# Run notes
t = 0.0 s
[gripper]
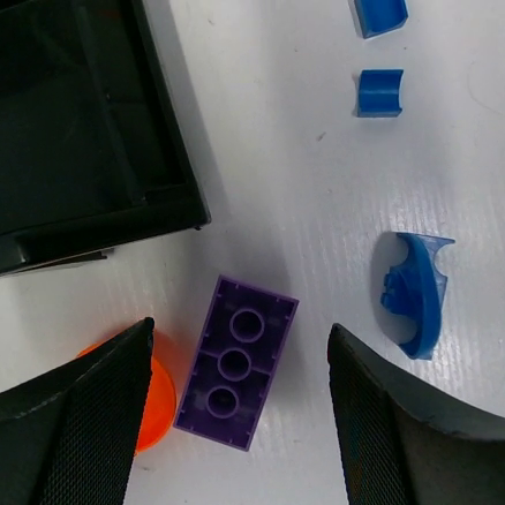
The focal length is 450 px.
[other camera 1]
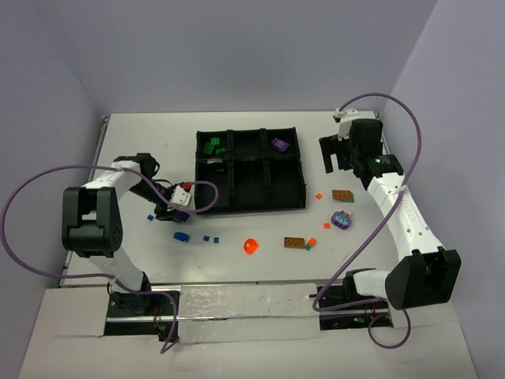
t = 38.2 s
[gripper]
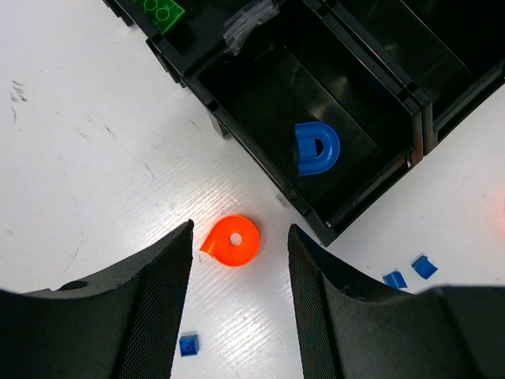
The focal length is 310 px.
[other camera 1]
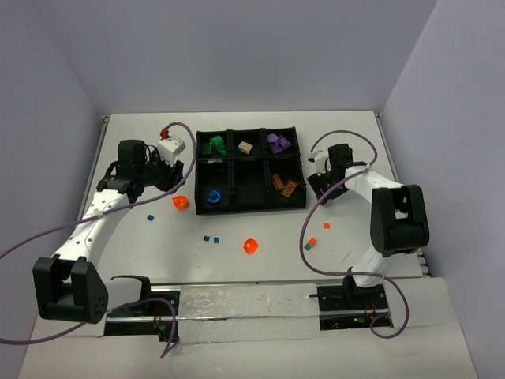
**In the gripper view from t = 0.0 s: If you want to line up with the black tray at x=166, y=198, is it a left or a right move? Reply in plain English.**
Easy: left.

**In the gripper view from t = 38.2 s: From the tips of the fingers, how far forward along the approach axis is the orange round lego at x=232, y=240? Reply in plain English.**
The orange round lego at x=232, y=240: 0.071 m.

